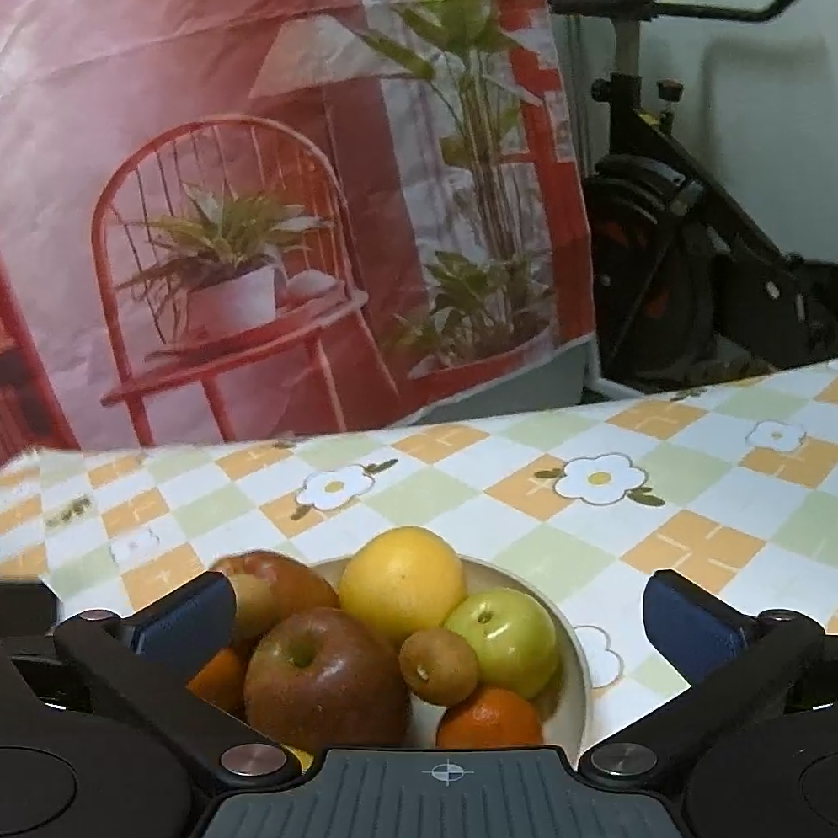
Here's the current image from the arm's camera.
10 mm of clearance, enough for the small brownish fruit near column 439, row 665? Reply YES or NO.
NO.
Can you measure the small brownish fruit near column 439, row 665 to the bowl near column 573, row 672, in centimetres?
Approximately 5.5 cm.
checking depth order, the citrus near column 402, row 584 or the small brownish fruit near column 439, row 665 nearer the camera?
The small brownish fruit.
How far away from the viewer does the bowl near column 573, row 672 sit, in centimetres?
Approximately 21.7 cm.
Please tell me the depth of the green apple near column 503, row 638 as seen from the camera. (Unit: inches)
Approximately 8.6 in.
